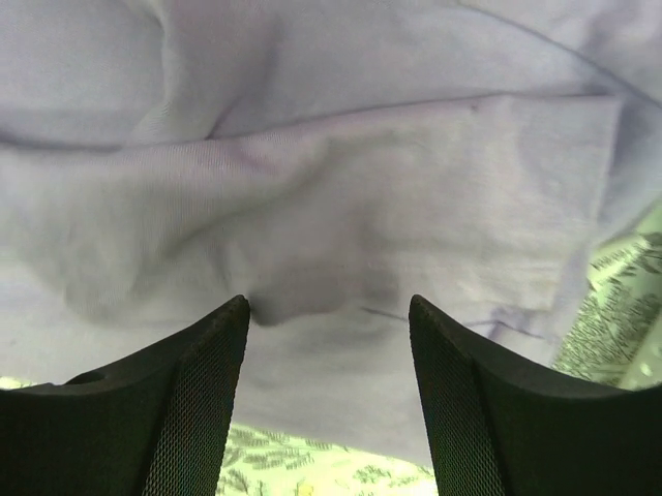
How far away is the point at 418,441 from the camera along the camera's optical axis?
20.2 cm

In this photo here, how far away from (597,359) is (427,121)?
0.158 m

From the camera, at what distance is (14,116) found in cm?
13.3

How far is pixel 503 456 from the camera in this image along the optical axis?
6.6 centimetres

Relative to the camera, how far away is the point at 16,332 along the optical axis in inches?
6.62

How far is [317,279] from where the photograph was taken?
0.166 metres

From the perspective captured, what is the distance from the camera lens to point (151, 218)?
148 millimetres

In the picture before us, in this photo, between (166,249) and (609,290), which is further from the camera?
(609,290)

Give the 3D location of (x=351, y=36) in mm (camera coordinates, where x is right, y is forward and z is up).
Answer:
(6, 132, 71)

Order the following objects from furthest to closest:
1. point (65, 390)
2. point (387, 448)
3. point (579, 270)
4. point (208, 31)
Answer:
point (387, 448), point (579, 270), point (208, 31), point (65, 390)

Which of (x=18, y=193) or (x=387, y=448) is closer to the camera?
(x=18, y=193)

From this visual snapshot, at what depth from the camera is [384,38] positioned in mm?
133

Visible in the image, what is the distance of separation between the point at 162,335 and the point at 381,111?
128mm

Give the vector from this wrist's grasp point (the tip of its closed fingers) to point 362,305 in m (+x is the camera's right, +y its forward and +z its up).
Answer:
(0.015, 0.024, -0.003)

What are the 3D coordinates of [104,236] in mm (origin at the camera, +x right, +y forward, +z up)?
(-85, 151, 6)

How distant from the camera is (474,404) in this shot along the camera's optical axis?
0.261 ft

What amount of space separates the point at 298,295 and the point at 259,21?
0.329 ft

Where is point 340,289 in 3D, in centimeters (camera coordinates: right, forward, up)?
(0.4, 16.9, -1.5)

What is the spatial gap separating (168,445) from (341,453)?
6.61 inches

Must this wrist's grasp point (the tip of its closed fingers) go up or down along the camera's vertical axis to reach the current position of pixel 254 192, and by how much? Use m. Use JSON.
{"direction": "up", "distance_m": 0.041}

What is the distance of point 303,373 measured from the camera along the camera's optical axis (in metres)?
0.187

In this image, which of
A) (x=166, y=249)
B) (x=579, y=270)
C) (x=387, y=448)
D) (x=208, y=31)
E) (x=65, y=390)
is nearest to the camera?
(x=65, y=390)

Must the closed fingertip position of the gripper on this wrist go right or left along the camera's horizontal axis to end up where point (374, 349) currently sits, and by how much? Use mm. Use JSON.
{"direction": "right", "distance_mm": 21}

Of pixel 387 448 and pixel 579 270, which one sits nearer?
pixel 579 270

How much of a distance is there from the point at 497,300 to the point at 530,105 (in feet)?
0.263

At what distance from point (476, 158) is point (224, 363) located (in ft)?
0.370

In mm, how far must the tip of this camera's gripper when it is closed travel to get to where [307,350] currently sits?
42
